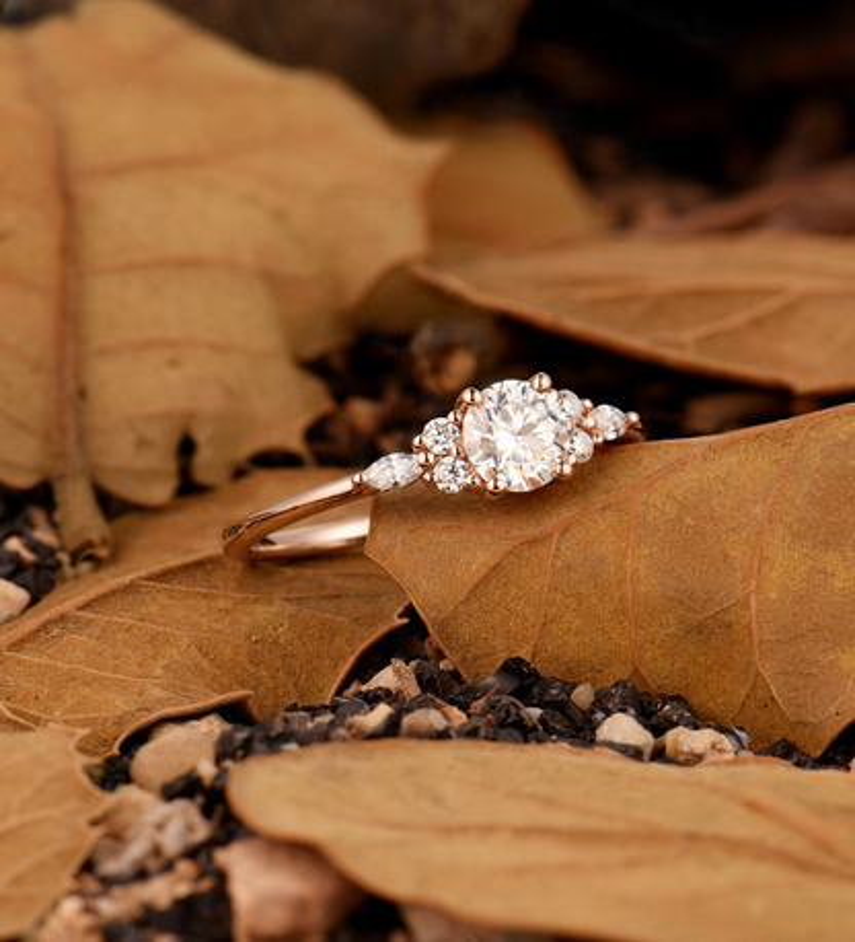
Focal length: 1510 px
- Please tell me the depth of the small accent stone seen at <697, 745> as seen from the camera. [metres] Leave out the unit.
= 0.061
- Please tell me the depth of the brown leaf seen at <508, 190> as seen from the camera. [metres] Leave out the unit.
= 0.108
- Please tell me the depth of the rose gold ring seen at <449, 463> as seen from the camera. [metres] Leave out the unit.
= 0.069
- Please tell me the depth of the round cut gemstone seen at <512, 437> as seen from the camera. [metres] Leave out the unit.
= 0.069
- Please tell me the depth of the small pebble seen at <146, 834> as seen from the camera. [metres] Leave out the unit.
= 0.056
